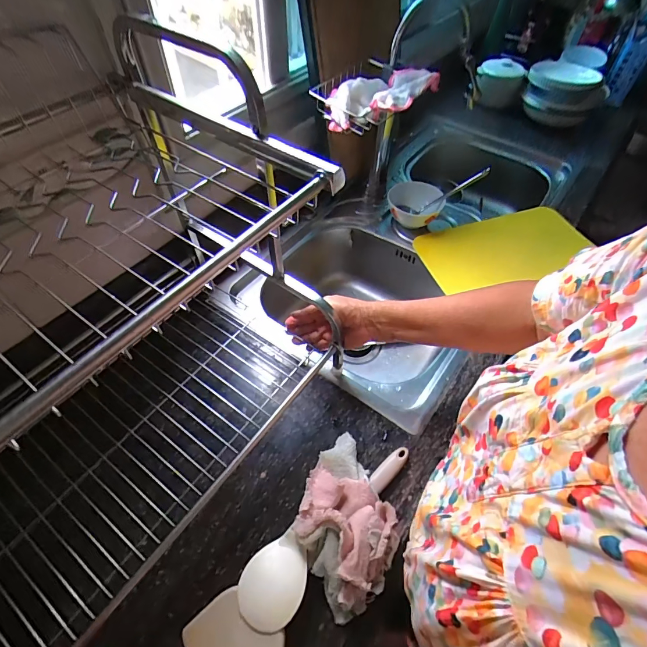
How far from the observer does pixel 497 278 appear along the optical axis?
0.809 m

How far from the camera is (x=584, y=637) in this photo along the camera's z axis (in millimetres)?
169

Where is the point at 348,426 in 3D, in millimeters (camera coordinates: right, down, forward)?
(35, 146, 547)

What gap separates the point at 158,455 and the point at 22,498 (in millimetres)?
145

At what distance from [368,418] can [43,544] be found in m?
0.405

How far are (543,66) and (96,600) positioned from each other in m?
1.366

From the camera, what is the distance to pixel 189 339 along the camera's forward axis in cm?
57.1

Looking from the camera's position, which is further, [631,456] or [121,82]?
[121,82]

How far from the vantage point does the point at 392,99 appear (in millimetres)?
605

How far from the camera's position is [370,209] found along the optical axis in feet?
2.817

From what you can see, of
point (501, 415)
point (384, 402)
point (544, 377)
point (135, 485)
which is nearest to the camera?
point (544, 377)

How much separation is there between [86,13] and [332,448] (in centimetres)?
57.4

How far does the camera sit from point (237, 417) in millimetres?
510

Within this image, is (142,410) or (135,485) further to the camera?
(142,410)

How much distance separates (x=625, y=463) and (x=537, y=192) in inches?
42.52

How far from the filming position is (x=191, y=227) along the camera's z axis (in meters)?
0.579

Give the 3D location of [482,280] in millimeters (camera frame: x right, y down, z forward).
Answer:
(335, -91, 810)

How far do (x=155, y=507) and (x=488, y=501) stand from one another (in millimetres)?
362

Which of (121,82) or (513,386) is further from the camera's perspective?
(121,82)

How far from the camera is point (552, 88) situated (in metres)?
0.952

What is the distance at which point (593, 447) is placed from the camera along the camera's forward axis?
0.666 ft

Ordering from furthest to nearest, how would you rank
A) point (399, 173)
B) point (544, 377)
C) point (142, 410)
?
point (399, 173)
point (142, 410)
point (544, 377)

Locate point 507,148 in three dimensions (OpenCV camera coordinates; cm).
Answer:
(47.3, -44.9, 98.9)
